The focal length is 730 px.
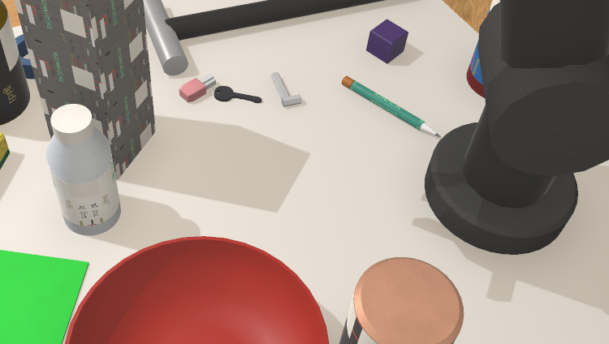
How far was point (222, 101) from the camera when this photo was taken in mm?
739

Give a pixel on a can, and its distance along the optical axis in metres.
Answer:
(401,314), 0.483 metres

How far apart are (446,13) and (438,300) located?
1.528 ft

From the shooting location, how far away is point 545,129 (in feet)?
1.776

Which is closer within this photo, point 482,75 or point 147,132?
point 482,75

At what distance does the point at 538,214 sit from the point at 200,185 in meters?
0.301

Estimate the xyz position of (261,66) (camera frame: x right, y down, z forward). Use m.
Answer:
(-0.045, -0.111, 0.777)

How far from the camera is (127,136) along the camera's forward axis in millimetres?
651

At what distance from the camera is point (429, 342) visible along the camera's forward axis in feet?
1.549

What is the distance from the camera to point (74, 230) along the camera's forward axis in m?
0.624

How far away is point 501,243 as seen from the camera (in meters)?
0.639

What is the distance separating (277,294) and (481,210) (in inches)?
7.69

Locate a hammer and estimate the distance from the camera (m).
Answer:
(264, 13), 0.801 m

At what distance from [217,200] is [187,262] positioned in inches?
3.51

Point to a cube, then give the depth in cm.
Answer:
[386,40], 77.7 cm

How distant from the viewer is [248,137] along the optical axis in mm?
713

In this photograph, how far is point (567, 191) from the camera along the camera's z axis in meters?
0.662

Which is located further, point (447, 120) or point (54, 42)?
point (447, 120)

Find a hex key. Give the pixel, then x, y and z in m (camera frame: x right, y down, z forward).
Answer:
(284, 92), at (-0.020, -0.080, 0.744)

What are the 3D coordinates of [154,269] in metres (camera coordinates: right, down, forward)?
(-0.119, 0.077, 0.579)

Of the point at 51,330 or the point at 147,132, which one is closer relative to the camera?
the point at 51,330
